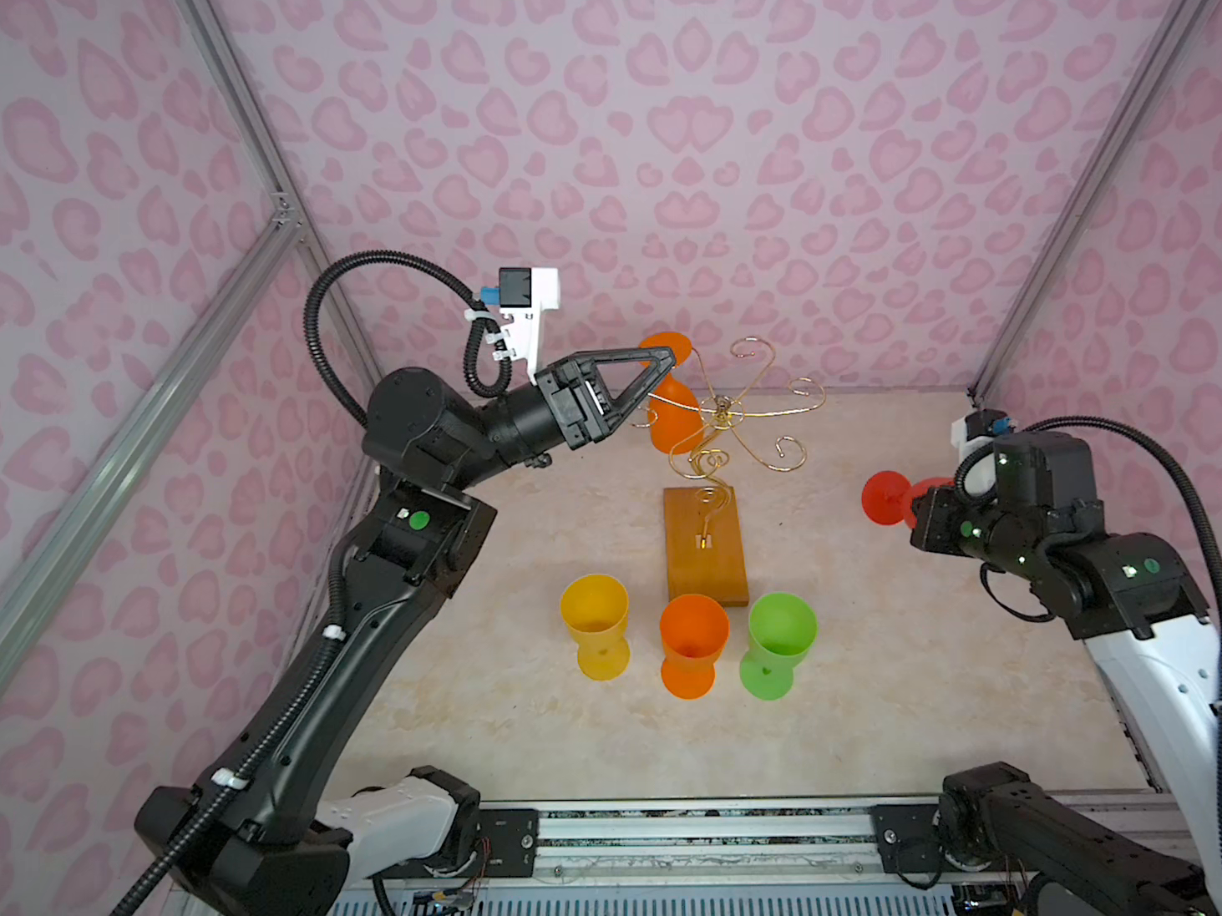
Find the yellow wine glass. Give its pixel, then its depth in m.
(595, 609), 0.836 m
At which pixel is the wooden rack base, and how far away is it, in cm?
(704, 558), 99.0 cm
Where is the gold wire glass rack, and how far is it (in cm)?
(727, 412), 76.8 cm
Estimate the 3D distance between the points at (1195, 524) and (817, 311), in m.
0.719
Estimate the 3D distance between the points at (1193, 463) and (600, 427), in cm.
81.2
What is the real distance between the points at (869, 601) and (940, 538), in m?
0.371
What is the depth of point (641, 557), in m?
1.003
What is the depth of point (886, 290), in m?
1.093
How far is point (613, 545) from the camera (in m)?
1.017
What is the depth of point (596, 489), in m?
1.086
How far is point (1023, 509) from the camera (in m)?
0.513
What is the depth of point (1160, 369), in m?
0.851
